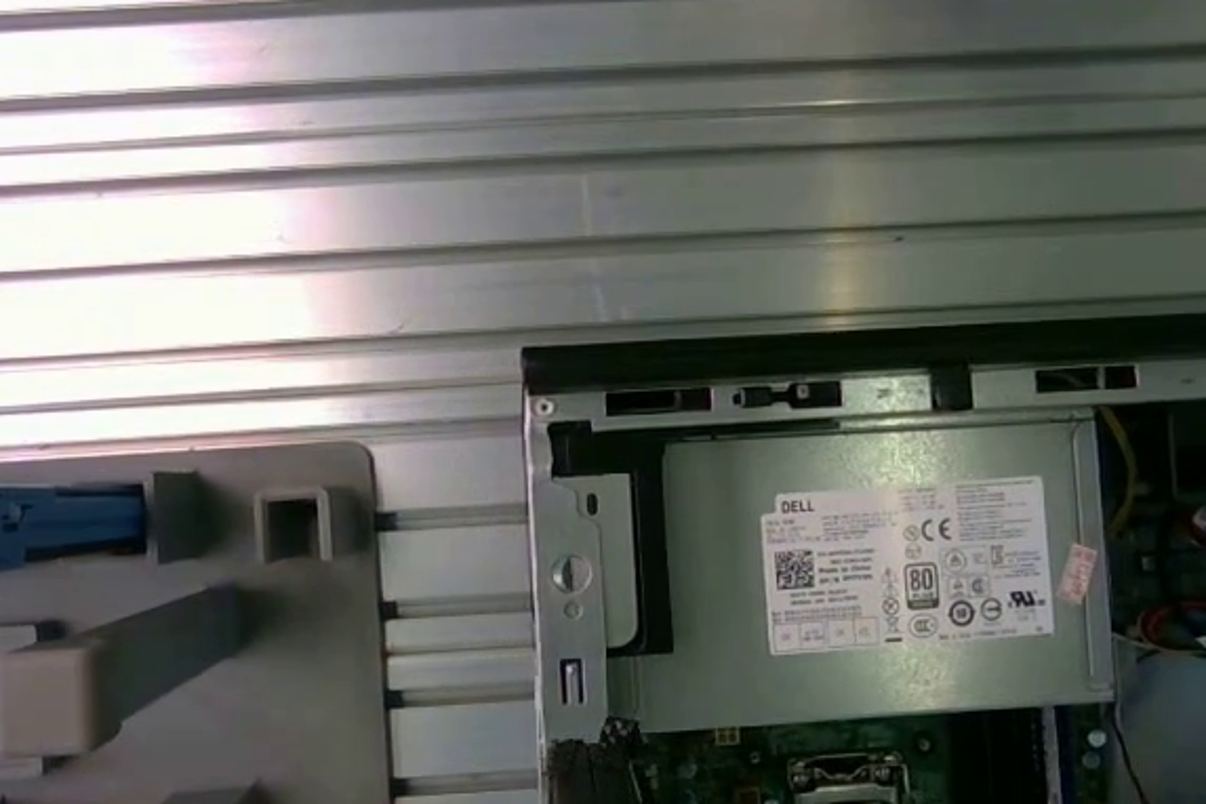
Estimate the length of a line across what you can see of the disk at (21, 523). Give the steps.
Real size ≈ 2.3 cm
Opposite edges: (19, 487), (25, 563)
Size in the image = sqrt((25 - 19)^2 + (563 - 487)^2) = 76 px
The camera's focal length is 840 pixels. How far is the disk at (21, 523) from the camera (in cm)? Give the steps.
Distance from the camera = focal length * real size / size in the image = 840 * 2.3 / 76 = 25.4 cm
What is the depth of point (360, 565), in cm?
36.9
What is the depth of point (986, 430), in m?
0.221
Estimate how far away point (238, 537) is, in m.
0.368
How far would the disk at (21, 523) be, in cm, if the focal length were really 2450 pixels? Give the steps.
Distance from the camera = focal length * real size / size in the image = 2450 * 2.3 / 76 = 74.1 cm
